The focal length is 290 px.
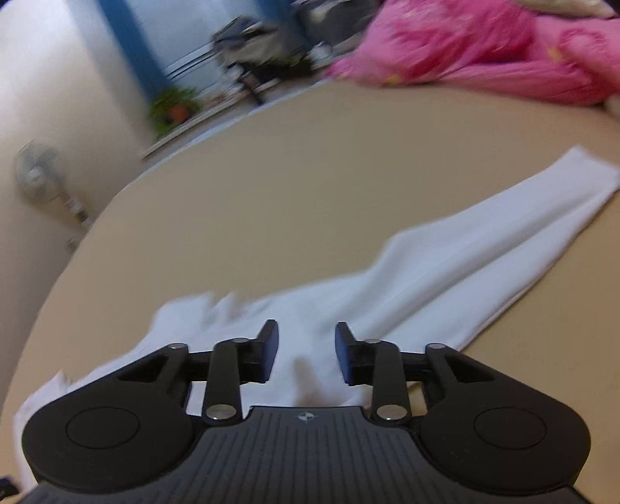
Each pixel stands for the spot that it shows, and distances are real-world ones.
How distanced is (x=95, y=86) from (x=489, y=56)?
2105 mm

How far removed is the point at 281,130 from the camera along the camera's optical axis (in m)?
0.76

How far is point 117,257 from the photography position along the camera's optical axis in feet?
1.88

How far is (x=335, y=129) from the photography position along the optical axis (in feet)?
2.01

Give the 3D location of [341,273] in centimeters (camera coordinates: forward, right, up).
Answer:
(29.0, 3.0, -1.4)

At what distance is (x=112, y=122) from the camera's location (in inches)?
56.09

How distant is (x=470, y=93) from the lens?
56.0 centimetres

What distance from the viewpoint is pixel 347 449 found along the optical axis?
4.8 cm

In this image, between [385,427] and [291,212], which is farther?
[291,212]

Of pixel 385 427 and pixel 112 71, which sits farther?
pixel 112 71

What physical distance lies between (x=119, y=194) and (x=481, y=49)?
153.1 centimetres

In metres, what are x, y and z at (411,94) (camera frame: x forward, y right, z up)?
(0.660, 0.269, 0.448)

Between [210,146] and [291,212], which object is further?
[210,146]

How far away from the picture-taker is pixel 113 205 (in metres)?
1.05

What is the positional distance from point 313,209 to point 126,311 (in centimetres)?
33.8

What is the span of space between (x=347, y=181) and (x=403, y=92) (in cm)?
50.1

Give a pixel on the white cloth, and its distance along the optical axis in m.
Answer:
(445, 271), 0.221 m

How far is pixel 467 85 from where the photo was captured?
557 mm
